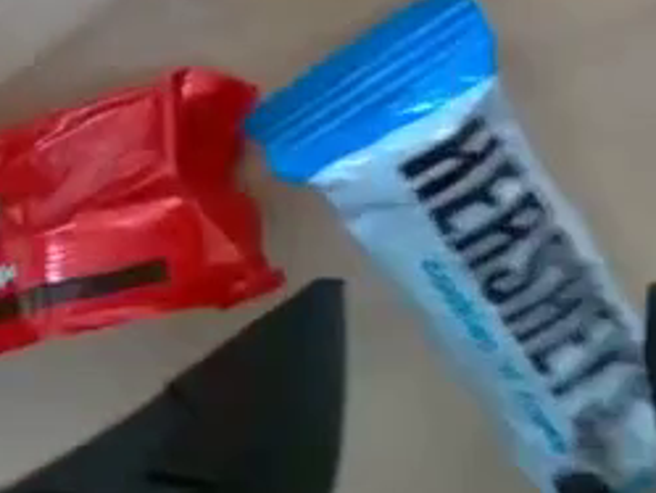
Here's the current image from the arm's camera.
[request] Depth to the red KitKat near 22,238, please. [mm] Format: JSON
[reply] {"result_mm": 123}
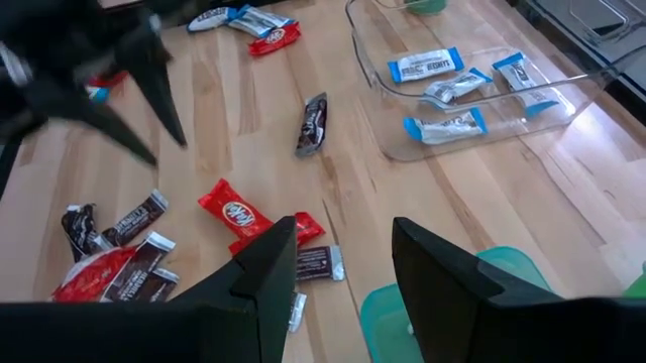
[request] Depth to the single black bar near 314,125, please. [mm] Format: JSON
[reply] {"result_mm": 377}
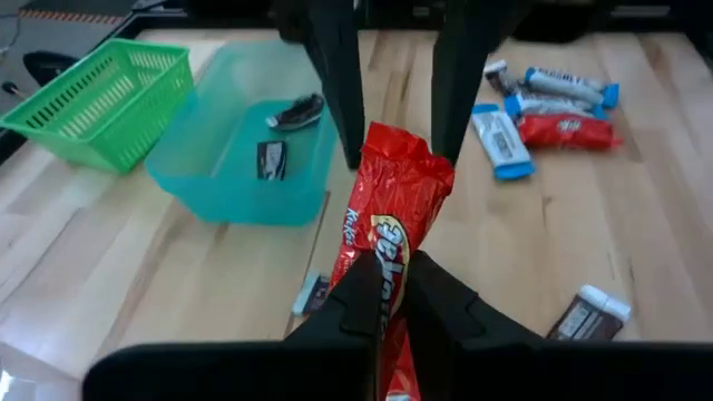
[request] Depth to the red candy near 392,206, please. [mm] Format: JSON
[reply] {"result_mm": 108}
